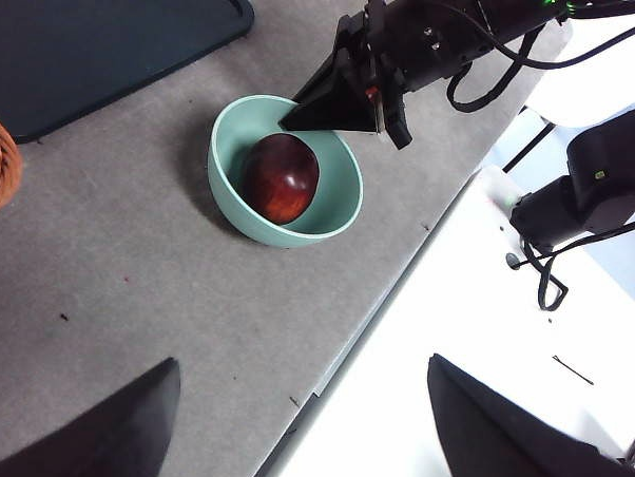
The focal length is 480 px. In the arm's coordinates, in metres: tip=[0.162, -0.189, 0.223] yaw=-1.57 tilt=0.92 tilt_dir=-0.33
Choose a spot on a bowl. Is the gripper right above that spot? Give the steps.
Bowl: at (331, 216)
Spot straight below the gripper: (173, 453)
Error right in the picture ≈ 0.093 m
Error up in the picture ≈ 0.169 m
Picture right, in the arm's axes = (cos(yaw), sin(yaw)) = (cos(-1.57), sin(-1.57)) = (0.001, -1.000)
Picture up, in the arm's axes = (-sin(yaw), cos(yaw)) = (1.000, 0.001)
Move = error right * picture right + error up * picture up = 0.093 * (0.001, -1.000) + 0.169 * (1.000, 0.001) = (0.169, -0.093) m
New position = tip + move = (0.162, -0.189) + (0.169, -0.093) = (0.331, -0.282) m
Length of the move = sqrt(0.169^2 + (-0.093)^2) = 0.193 m
Lined up (within 0.02 m)? 0.193 >= 0.02, so no
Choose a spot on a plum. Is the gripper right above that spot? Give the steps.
Plum: at (278, 175)
Spot straight below the gripper: (173, 453)
Error right in the picture ≈ 0.039 m
Error up in the picture ≈ 0.172 m
Picture right, in the arm's axes = (cos(yaw), sin(yaw)) = (cos(-1.57), sin(-1.57)) = (0.001, -1.000)
Picture up, in the arm's axes = (-sin(yaw), cos(yaw)) = (1.000, 0.001)
Move = error right * picture right + error up * picture up = 0.039 * (0.001, -1.000) + 0.172 * (1.000, 0.001) = (0.172, -0.039) m
New position = tip + move = (0.162, -0.189) + (0.172, -0.039) = (0.334, -0.228) m
Length of the move = sqrt(0.172^2 + (-0.039)^2) = 0.176 m
Lined up (within 0.02 m)? 0.176 >= 0.02, so no
